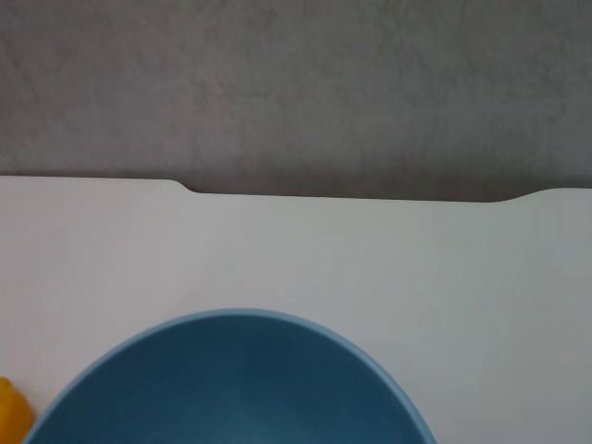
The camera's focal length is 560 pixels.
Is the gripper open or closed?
I can't tell, because no gripper fingers are visible in the photo.
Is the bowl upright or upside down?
The bowl looks upright, with its open top facing the camera.
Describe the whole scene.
A large blue bowl, cut off by the bottom of the photo, sits on a white surface with a shallow cut-out along its far edge. Part of a yellow-orange object shows at the bottom left. Beyond the white surface is a plain, mottled grey area.
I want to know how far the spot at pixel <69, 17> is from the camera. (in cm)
56.3 centimeters
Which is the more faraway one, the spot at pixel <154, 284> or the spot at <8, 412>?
the spot at pixel <154, 284>
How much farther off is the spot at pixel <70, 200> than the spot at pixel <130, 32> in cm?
13.9 centimeters
